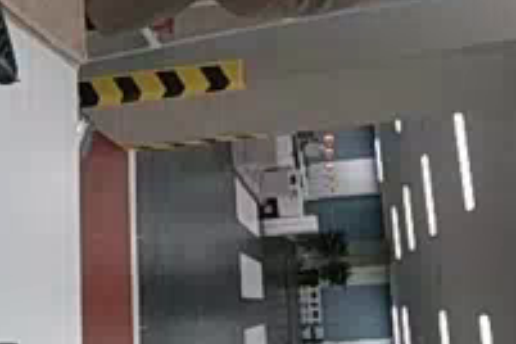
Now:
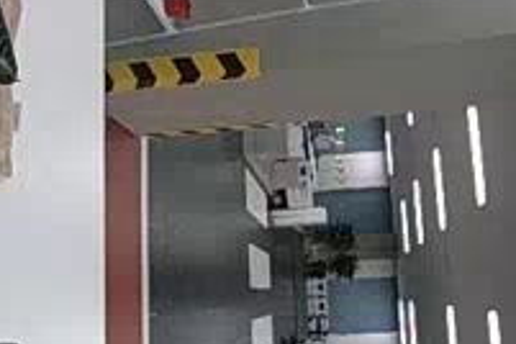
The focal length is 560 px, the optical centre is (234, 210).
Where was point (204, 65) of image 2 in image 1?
[188, 78]
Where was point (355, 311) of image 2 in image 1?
[349, 319]
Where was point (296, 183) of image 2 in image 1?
[286, 192]
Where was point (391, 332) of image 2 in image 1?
[385, 339]
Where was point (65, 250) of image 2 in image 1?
[39, 269]
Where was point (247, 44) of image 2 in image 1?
[232, 57]
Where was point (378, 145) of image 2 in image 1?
[368, 152]
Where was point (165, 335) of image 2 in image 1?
out of view
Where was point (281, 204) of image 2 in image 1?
[272, 213]
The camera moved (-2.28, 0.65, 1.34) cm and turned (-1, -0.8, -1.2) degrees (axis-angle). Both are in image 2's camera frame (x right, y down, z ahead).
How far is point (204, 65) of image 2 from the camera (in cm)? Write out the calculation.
In image 1: (188, 78)
Lens distortion: small
Without the rotation = (188, 78) rotated by (1, 0.8, 1.2) degrees = (199, 67)
Parallax in x = 199 − 204 = -5 px, too small to triangulate
Estimated depth ≈ 228.4 cm
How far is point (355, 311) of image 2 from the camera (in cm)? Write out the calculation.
In image 1: (349, 319)
Lens distortion: small
Without the rotation = (349, 319) rotated by (1, 0.8, 1.2) degrees = (355, 312)
Parallax in y = 312 − 311 = 1 px, too small to triangulate
Estimated depth ≈ 1269.8 cm
